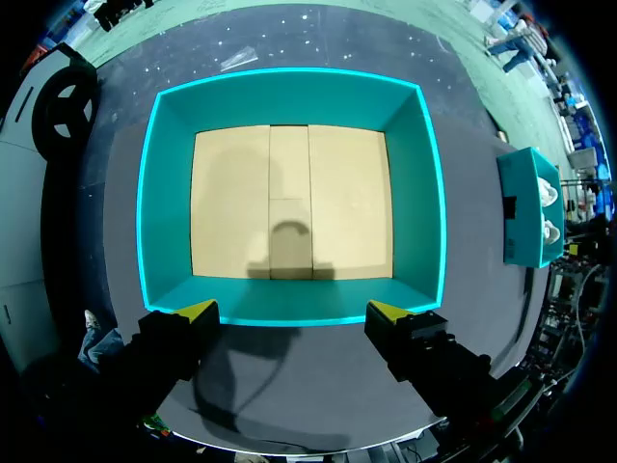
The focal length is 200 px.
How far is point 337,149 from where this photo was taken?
0.33 meters

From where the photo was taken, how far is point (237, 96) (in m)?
0.24

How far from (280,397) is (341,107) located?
570 millimetres

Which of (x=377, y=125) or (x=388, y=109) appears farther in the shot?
(x=377, y=125)

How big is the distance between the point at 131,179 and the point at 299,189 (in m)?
0.37

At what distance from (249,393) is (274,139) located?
1.697 ft

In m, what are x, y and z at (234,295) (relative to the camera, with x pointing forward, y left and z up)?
(0.252, 0.089, -0.086)

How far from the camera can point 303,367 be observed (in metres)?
0.34

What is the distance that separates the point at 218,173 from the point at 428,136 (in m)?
0.33

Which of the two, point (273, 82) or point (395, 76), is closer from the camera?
point (273, 82)

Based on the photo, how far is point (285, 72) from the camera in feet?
0.65

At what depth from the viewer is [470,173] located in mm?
342

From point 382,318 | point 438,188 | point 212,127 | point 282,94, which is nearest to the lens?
point 382,318

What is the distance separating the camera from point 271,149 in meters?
0.32

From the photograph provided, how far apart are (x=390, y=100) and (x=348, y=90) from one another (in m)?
0.07

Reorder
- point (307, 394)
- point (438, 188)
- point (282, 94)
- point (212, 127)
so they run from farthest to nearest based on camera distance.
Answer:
1. point (307, 394)
2. point (212, 127)
3. point (282, 94)
4. point (438, 188)

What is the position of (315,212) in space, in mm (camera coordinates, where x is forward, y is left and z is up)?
(328, -23, 29)

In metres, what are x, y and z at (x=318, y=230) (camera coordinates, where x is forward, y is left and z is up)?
(0.329, -0.027, 0.001)

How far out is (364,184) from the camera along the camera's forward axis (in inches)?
13.02

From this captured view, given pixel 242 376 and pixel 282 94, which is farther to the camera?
pixel 242 376

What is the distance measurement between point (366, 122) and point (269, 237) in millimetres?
258

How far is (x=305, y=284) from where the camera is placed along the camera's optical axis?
30.7 centimetres

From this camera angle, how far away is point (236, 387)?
33.2cm
